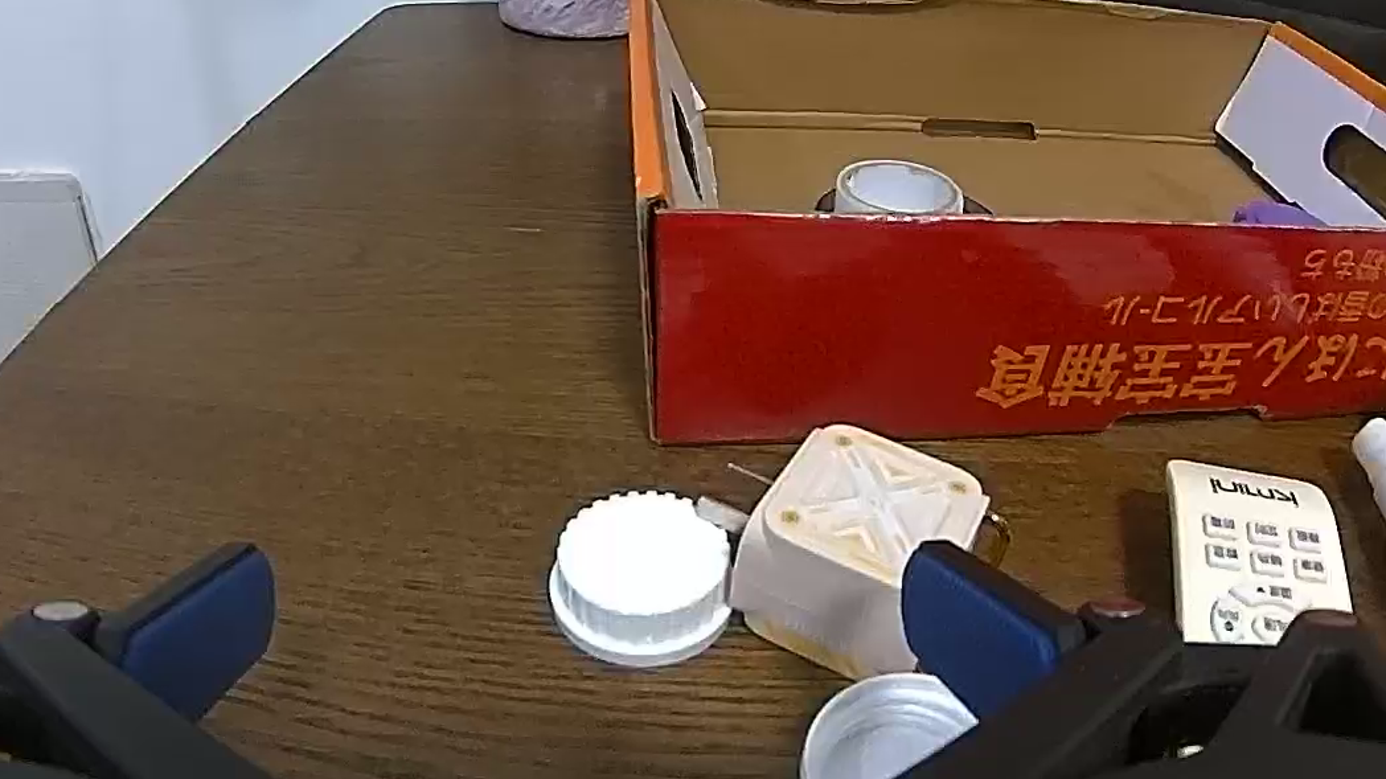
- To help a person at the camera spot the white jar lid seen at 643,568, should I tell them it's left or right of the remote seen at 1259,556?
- left
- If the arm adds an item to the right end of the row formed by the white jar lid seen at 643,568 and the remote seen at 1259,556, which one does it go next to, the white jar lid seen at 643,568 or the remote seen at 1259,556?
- the remote
